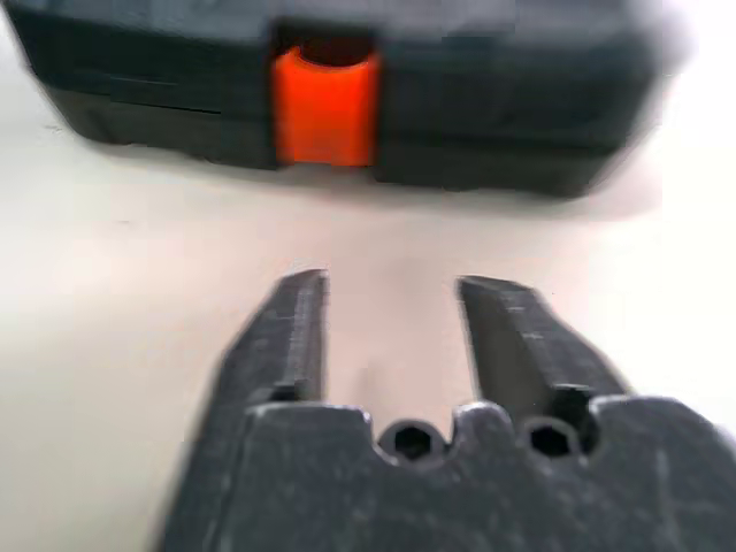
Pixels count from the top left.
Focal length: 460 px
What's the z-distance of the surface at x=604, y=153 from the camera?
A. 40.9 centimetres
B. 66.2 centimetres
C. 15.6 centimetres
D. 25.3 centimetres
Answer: C.
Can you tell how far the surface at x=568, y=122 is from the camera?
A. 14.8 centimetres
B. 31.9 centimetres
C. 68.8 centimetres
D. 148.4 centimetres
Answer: A.
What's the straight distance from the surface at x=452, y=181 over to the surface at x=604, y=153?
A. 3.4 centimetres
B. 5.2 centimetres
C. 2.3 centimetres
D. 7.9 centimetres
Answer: B.
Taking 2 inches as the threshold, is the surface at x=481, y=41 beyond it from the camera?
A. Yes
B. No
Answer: A.
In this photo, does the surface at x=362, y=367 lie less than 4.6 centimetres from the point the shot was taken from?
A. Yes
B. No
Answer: B.
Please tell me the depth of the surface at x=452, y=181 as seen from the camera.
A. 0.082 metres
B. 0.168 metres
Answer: B.
